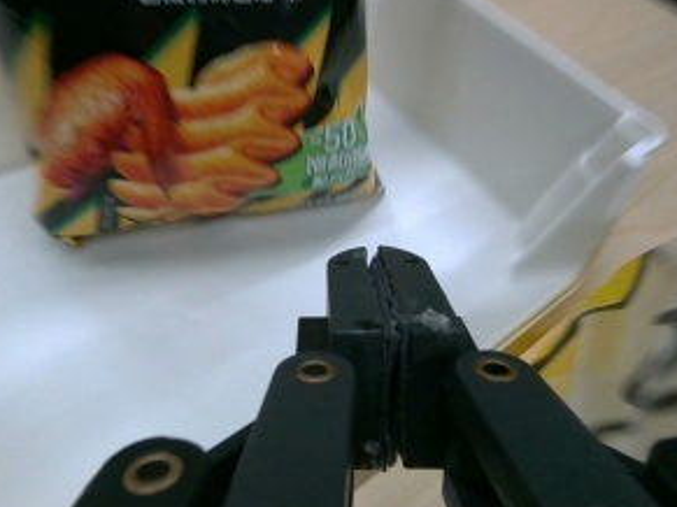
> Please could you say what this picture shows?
A closed black robotic gripper is held over a white plastic bin containing a black, yellow and green food package with pictures of golden-brown food on it.
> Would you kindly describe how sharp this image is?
The image is rather soft and slightly blurry, so the small printed text is hard to read.
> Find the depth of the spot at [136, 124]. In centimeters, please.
16.4
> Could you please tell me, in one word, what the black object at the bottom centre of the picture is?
Gripper
